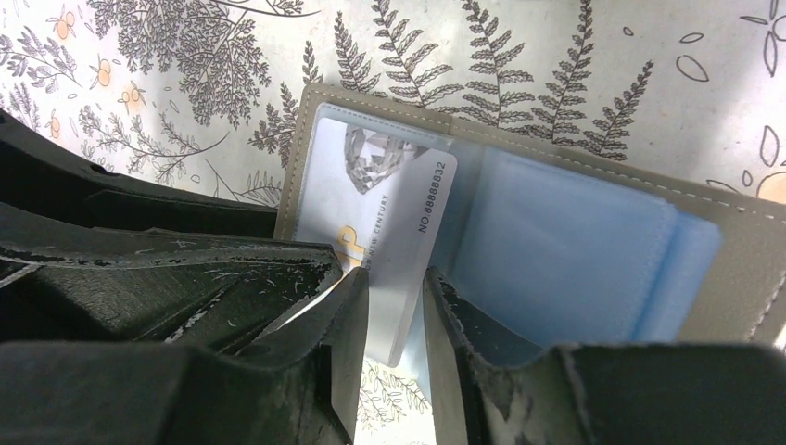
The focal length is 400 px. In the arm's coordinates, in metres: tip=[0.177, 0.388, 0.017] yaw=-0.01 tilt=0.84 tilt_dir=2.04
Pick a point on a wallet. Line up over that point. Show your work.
Wallet: pixel (602, 252)
Spot straight below the gripper: (394, 276)
Gap right in the picture ≈ 0.068 m
Gap up in the picture ≈ 0.016 m
Picture right, in the arm's axes = (cos(yaw), sin(yaw)) = (cos(-0.01), sin(-0.01)) = (1.000, -0.010)
Picture up, in the arm's axes = (-sin(yaw), cos(yaw)) = (0.010, 1.000)
Move = gap right × picture right + gap up × picture up = 0.068 × (1.000, -0.010) + 0.016 × (0.010, 1.000) = (0.068, 0.015) m
Goal = tip + move = (0.177, 0.388) + (0.068, 0.015) = (0.245, 0.403) m
Distance to move = √(0.068² + 0.015²) = 0.070 m
Lined up before moving (within 0.02 m)? 0.070 ≥ 0.02, so no
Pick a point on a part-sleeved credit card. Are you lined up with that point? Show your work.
Part-sleeved credit card: pixel (377, 180)
Spot straight below the gripper: (394, 276)
Gap right in the picture ≈ -0.003 m
Gap up in the picture ≈ 0.035 m
Picture right, in the arm's axes = (cos(yaw), sin(yaw)) = (cos(-0.01), sin(-0.01)) = (1.000, -0.010)
Picture up, in the arm's axes = (-sin(yaw), cos(yaw)) = (0.010, 1.000)
Move = gap right × picture right + gap up × picture up = -0.003 × (1.000, -0.010) + 0.035 × (0.010, 1.000) = (-0.003, 0.035) m
Goal = tip + move = (0.177, 0.388) + (-0.003, 0.035) = (0.174, 0.423) m
Distance to move = √((-0.003)² + 0.035²) = 0.035 m
Lined up (within 0.02 m)? 0.035 ≥ 0.02, so no
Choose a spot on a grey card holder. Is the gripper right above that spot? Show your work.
Grey card holder: pixel (738, 312)
Spot straight below the gripper: (394, 276)
Gap right in the picture ≈ 0.102 m
Gap up in the picture ≈ 0.001 m
Picture right, in the arm's axes = (cos(yaw), sin(yaw)) = (cos(-0.01), sin(-0.01)) = (1.000, -0.010)
Picture up, in the arm's axes = (-sin(yaw), cos(yaw)) = (0.010, 1.000)
Move = gap right × picture right + gap up × picture up = 0.102 × (1.000, -0.010) + 0.001 × (0.010, 1.000) = (0.102, 0.000) m
Goal = tip + move = (0.177, 0.388) + (0.102, 0.000) = (0.279, 0.388) m
Distance to move = √(0.102² + 0.000²) = 0.102 m
Lined up (within 0.02 m)? 0.102 ≥ 0.02, so no
